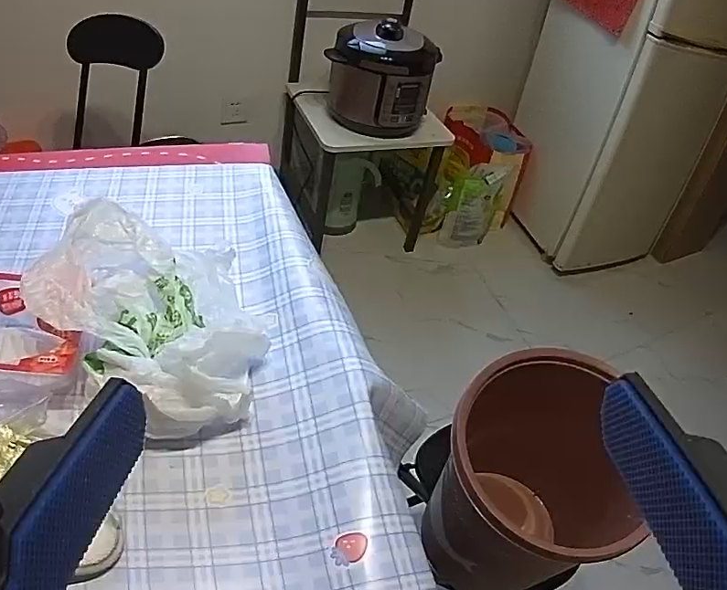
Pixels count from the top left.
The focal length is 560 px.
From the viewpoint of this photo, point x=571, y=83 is 1.572 m away.
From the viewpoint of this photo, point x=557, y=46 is 1.585 m away.
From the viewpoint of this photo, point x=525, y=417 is 0.684 m away.
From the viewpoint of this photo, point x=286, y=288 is 0.584 m away.
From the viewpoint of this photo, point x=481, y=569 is 0.595 m away.
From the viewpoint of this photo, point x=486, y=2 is 1.647 m away.
